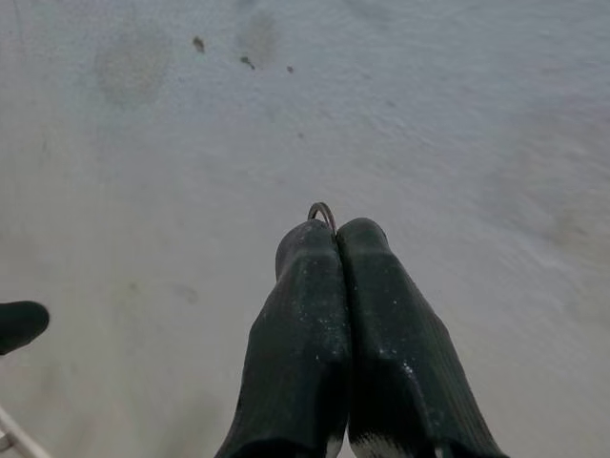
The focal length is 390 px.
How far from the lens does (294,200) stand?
247 millimetres

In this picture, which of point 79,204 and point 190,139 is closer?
point 190,139

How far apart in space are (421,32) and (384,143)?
0.054 meters

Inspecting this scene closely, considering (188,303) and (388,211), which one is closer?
(388,211)

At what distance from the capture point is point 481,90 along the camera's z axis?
0.562 feet

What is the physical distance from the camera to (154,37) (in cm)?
26.6

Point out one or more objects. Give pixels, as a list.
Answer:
- thin metal key ring [322, 211]

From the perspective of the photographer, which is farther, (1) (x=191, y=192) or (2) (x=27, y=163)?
(2) (x=27, y=163)

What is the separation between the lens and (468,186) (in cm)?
18.9

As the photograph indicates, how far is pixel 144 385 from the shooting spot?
46.2 centimetres

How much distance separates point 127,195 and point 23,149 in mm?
178

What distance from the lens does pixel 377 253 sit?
77mm

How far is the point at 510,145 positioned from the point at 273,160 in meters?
0.135

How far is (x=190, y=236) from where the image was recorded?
316 millimetres

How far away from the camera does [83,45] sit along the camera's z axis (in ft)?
1.009

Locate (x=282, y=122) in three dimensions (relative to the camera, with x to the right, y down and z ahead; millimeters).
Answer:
(-13, -62, 234)

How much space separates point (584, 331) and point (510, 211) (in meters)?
0.066

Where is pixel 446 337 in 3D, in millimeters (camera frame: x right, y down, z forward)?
(24, 19, 65)
